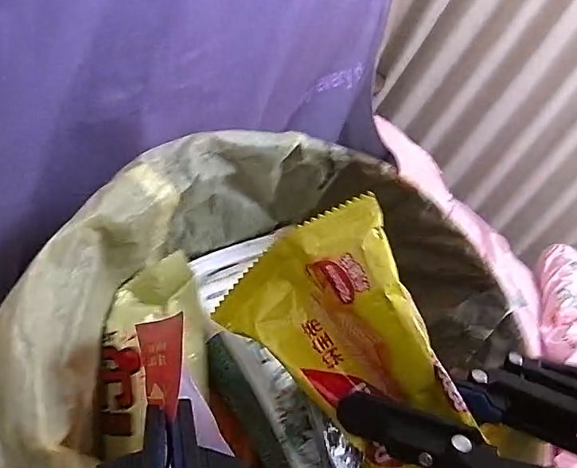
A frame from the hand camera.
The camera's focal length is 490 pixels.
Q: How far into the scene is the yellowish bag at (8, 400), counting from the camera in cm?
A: 10 cm.
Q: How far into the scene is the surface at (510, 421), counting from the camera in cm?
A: 17 cm.
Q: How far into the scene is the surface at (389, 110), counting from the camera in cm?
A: 195 cm.
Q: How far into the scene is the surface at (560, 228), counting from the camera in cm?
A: 188 cm.
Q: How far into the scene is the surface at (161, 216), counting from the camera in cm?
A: 17 cm.
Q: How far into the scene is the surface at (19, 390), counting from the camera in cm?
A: 10 cm.
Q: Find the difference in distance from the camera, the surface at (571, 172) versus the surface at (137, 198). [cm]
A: 161 cm.
